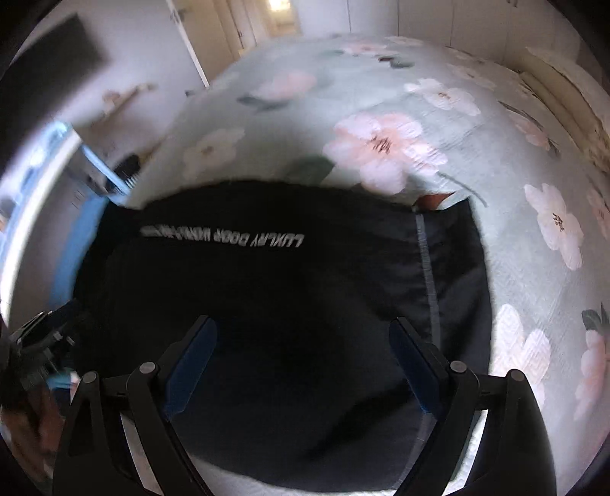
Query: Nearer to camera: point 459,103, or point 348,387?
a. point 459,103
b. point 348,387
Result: b. point 348,387
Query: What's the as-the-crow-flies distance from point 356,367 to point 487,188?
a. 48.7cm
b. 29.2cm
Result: b. 29.2cm
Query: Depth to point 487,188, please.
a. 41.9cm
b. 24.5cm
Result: b. 24.5cm
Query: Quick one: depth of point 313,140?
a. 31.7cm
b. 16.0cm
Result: a. 31.7cm
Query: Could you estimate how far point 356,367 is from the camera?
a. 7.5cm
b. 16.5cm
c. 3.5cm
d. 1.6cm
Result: b. 16.5cm
